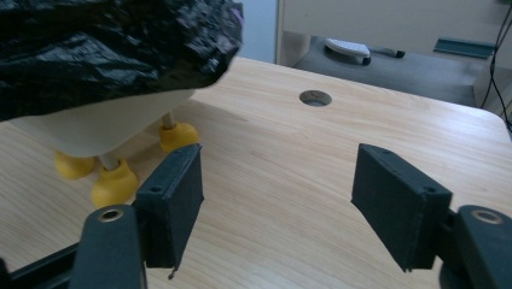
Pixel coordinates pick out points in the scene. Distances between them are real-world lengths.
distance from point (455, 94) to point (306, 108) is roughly 1.617 metres
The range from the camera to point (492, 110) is 1.208 metres.
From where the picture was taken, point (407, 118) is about 0.365 metres away.
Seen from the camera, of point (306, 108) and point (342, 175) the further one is point (306, 108).
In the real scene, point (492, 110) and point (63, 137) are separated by 1.609 metres, point to point.
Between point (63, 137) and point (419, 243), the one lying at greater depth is point (63, 137).
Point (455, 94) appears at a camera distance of 1.535 metres.
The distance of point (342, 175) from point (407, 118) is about 0.161 metres.
